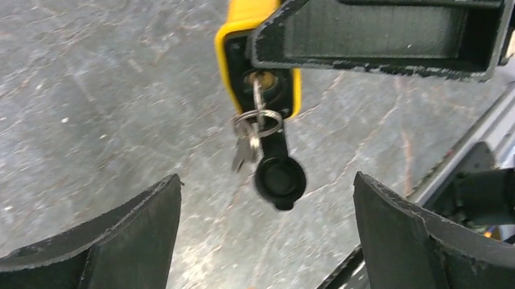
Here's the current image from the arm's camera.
Query: Compared to the thin silvery key at (257, 93), is the padlock at (235, 41) down or up on screen?
Result: Up
Query: Which lateral side of the fingertips, as seen in the photo, is the padlock at (235, 41) on?
Result: Left
